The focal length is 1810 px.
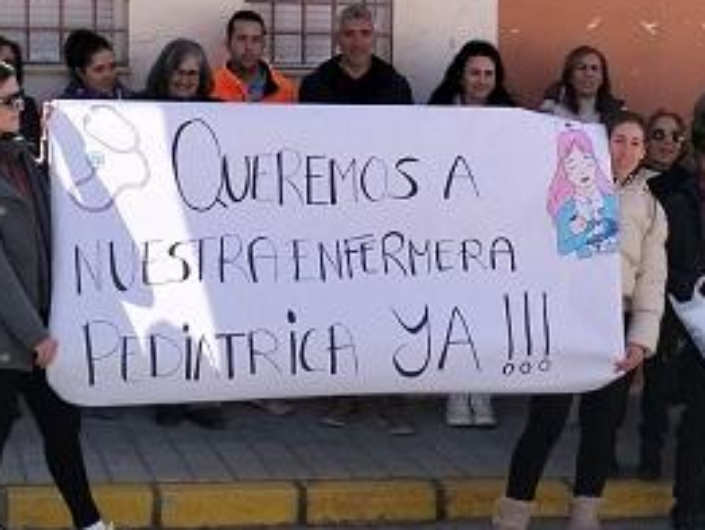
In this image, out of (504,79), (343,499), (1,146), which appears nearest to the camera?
(1,146)

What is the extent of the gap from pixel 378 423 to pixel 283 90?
1.74 metres

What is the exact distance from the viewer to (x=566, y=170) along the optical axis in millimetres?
7094

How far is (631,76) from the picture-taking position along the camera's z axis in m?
10.2

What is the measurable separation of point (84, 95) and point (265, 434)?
71.4 inches

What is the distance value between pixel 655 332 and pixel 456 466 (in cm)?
149

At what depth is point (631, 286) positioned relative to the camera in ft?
23.2

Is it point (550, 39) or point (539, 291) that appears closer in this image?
point (539, 291)

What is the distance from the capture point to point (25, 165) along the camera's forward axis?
652cm

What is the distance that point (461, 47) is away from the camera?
9.93 m

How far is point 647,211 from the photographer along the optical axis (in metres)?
7.07

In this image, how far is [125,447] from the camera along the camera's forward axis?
8.30m

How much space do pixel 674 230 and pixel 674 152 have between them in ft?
2.14

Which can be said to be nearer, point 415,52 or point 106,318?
point 106,318

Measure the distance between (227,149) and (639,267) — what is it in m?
1.67

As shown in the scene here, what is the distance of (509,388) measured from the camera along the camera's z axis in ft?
22.9

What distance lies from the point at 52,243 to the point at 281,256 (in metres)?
0.88

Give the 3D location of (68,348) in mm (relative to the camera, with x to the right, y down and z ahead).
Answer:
(-1000, 291, 6517)

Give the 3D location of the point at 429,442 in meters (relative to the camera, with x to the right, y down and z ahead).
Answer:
(0.36, 0.83, 8.59)

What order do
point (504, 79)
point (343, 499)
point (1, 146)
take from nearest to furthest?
point (1, 146) → point (343, 499) → point (504, 79)

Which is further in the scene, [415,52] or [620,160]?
[415,52]

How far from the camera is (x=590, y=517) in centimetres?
721

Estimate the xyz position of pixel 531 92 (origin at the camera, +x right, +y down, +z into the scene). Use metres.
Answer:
(1.01, -0.97, 10.13)
